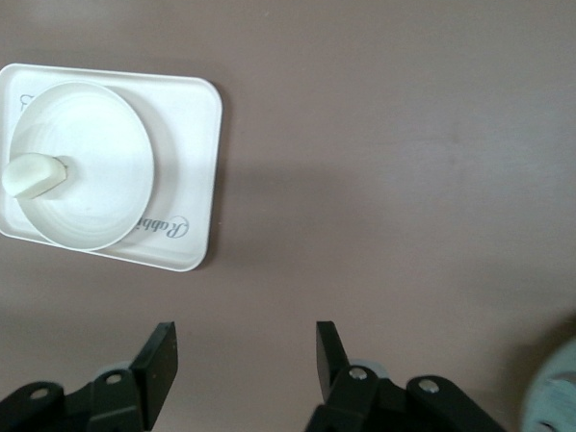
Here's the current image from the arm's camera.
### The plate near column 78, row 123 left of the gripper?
Yes.

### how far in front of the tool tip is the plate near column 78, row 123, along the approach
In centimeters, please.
It's 30.6 centimeters.

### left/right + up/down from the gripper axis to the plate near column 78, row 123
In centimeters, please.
Move 22.0 centimeters left and 12.2 centimeters up.

